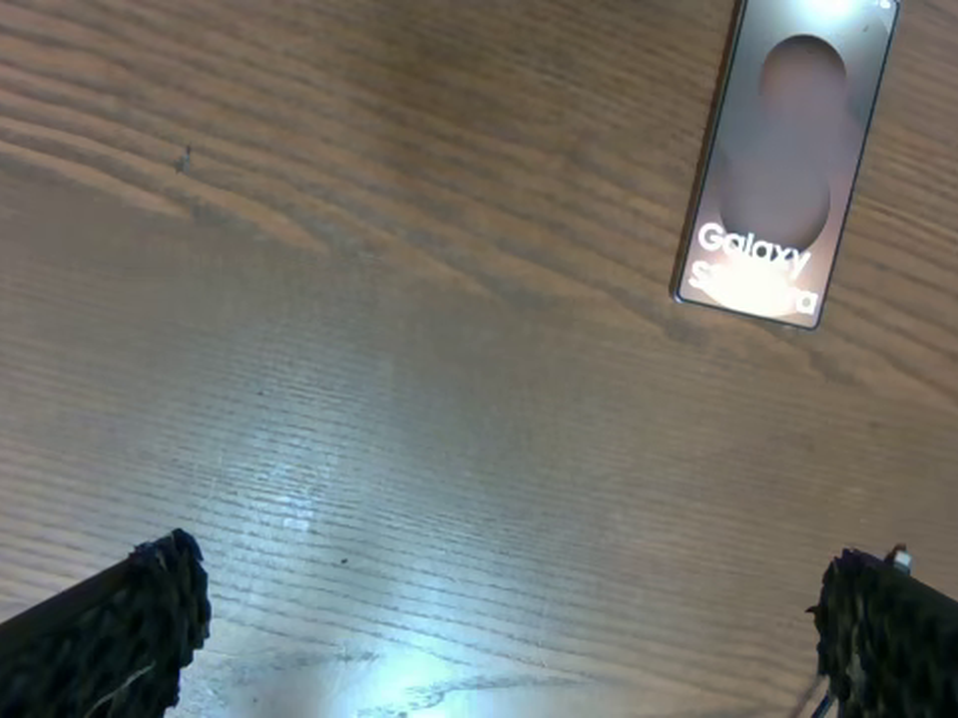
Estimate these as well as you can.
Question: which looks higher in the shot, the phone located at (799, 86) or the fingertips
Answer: The phone located at (799, 86) is higher in the shot.

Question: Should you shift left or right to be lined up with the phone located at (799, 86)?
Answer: right

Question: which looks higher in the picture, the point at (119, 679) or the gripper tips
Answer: In the picture, the gripper tips appear higher than the point at (119, 679).

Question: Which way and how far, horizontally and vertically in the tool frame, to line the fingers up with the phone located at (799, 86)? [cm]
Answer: Shift 13.4 cm to the right and 5.4 cm up.

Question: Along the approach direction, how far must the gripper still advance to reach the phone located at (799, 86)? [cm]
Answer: Around 25.7 cm to go.

